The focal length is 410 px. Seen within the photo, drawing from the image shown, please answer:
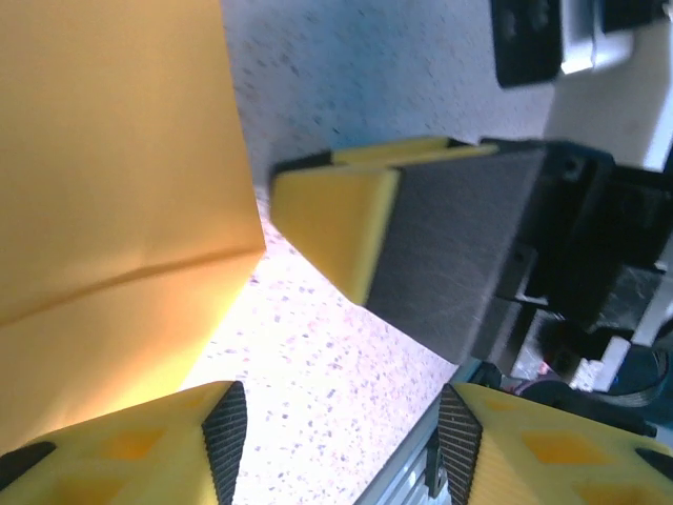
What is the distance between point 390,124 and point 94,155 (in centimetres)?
13.9

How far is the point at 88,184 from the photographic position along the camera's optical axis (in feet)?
0.315

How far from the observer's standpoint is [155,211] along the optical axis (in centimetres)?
11.1

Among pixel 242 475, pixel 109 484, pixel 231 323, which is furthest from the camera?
pixel 242 475

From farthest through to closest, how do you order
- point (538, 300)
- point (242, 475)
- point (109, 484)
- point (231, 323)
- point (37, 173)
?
point (242, 475)
point (231, 323)
point (538, 300)
point (37, 173)
point (109, 484)

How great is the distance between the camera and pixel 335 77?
160 mm

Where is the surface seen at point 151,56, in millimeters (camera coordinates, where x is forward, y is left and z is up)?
(102, 46, 49)

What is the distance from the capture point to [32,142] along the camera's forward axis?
3.37 inches

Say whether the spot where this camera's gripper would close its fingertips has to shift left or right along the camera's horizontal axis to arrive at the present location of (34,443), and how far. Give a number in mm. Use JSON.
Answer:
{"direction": "left", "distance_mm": 48}

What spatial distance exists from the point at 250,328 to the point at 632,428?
14.07 inches

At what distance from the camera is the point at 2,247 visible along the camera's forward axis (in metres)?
0.085

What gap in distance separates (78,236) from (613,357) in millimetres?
137

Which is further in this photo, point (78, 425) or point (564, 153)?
point (564, 153)

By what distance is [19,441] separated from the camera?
0.312 ft

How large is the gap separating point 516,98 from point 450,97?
0.150m

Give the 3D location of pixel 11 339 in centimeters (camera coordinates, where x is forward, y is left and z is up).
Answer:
(8.9, 7.2, -1.9)

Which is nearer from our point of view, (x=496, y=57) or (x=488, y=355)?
(x=488, y=355)

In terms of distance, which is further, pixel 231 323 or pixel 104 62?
pixel 231 323

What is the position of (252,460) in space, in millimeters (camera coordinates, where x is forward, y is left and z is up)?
(166, 34, -85)

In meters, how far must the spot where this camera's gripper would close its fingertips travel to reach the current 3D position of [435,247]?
0.043

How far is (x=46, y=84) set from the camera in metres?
0.085

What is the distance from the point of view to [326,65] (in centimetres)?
15.4

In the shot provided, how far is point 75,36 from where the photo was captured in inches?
3.46

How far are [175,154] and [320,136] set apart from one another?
0.063 meters

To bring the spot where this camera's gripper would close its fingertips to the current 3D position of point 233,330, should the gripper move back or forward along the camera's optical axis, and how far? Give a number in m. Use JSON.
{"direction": "forward", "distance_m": 0.050}

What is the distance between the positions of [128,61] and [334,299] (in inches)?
4.93

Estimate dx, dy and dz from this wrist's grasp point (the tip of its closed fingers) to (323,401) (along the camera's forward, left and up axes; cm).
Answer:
(10.8, 0.8, -3.9)
